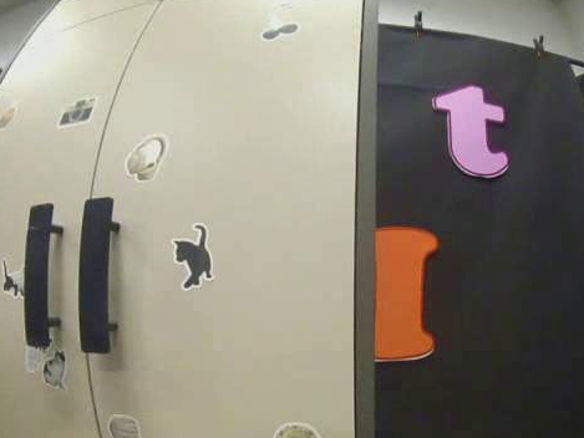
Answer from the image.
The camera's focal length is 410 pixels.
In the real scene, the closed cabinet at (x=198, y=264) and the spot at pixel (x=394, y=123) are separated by 72.4 cm, point to point.
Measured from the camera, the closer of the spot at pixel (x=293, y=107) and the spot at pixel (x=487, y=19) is the spot at pixel (x=293, y=107).
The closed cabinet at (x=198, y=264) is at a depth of 32.9 cm.
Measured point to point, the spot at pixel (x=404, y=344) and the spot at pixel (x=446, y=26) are 111.5 cm apart.
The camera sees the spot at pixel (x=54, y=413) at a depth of 31.5 cm.
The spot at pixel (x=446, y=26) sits 109.8 cm from the camera.
